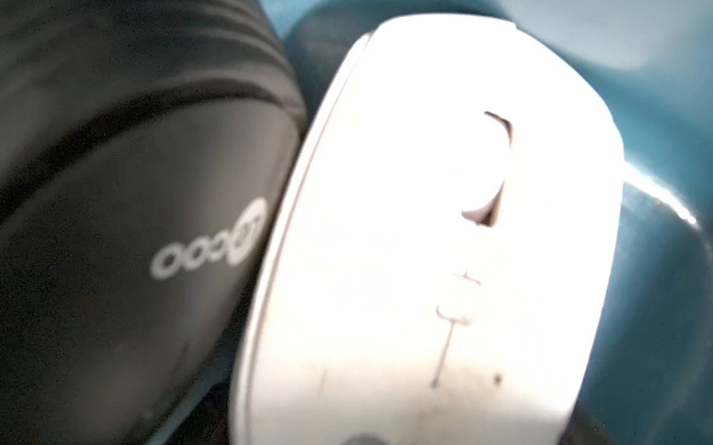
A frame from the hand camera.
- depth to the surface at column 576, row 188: 7.0 centimetres
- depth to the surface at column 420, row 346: 7.0 centimetres
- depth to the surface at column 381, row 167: 7.0 centimetres
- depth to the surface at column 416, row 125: 6.9 centimetres
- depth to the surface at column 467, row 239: 7.0 centimetres
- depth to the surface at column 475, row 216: 7.1 centimetres
